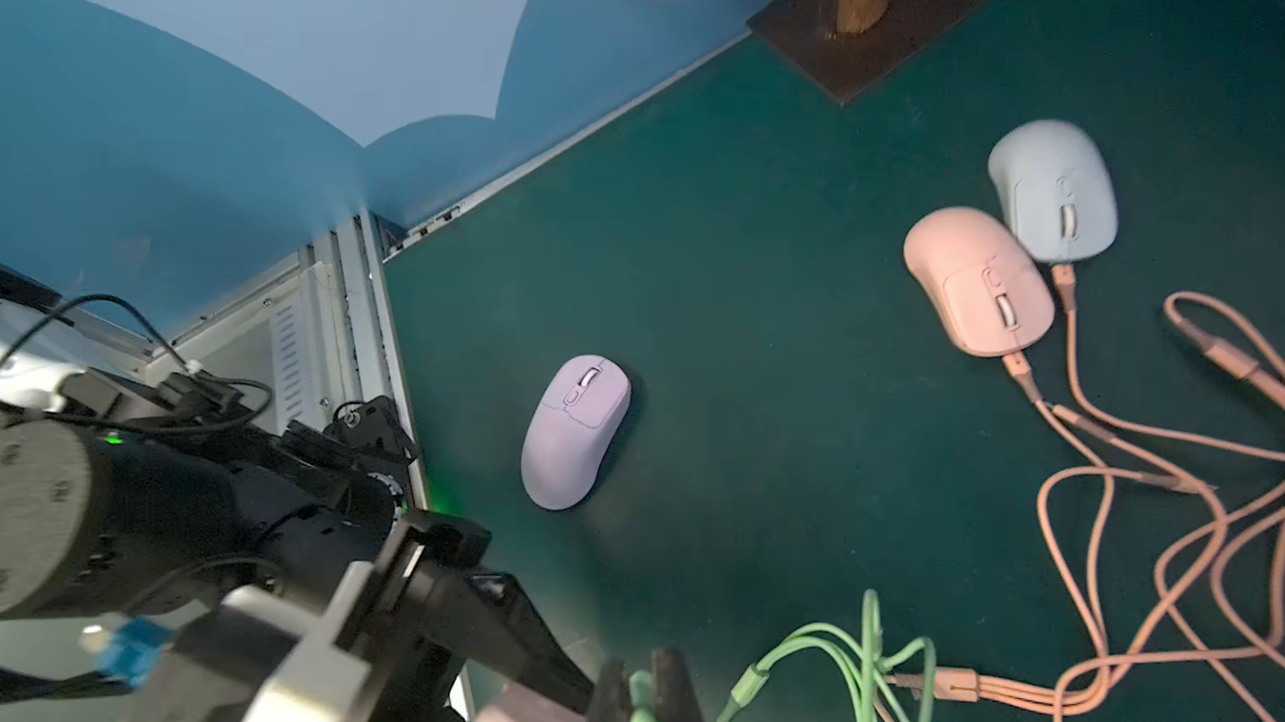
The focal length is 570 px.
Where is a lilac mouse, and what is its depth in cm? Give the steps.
Position in the image: (574, 433)
Edges: (534, 414), (608, 449)
Apparent size = √((608 - 534)² + (449 - 414)²) = 82 px
True size ≈ 6.0 cm
Depth = focal length × true size / apparent size = 570 × 6.0 / 82 = 41.7 cm
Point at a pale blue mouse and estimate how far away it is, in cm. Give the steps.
Position in the image: (1054, 191)
Edges: (1031, 122), (1078, 260)
Apparent size = √((1078 - 1031)² + (260 - 122)²) = 146 px
True size ≈ 10.0 cm
Depth = focal length × true size / apparent size = 570 × 10.0 / 146 = 39.0 cm
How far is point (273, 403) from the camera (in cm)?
55.4
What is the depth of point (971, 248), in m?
0.38
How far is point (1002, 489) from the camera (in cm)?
34.8
